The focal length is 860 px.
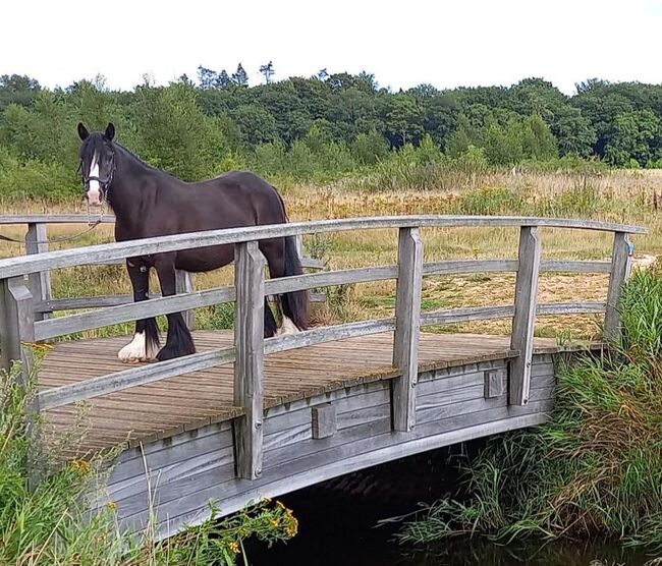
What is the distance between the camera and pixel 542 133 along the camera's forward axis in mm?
46344

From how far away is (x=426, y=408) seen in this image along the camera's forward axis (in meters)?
5.43

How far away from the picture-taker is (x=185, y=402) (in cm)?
434

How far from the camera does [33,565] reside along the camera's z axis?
8.84 feet

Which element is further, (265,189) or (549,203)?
(549,203)

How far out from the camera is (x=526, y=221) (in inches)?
231

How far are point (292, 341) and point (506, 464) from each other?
8.46 feet

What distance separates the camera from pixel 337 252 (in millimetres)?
13680

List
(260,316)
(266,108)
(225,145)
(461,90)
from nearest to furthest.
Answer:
(260,316) < (225,145) < (266,108) < (461,90)

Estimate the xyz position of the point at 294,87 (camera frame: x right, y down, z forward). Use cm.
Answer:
(-280, -1520, 6662)

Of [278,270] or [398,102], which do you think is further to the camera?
[398,102]

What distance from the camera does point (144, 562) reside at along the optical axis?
121 inches

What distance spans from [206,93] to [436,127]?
1765 cm

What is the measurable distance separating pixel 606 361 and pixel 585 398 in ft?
1.51

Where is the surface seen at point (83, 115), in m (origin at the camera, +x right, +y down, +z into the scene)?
(-7.90, -5.34, 27.38)

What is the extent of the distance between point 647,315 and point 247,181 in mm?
3074

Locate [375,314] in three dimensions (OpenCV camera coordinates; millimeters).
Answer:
(487, 341, 9438)

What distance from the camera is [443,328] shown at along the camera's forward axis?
8.66 m

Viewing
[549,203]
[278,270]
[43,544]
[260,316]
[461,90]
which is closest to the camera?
[43,544]

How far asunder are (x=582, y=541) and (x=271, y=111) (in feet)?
187

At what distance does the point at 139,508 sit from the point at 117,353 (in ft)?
7.69

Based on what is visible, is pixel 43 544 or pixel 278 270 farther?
pixel 278 270

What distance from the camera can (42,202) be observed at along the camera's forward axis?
23.2m
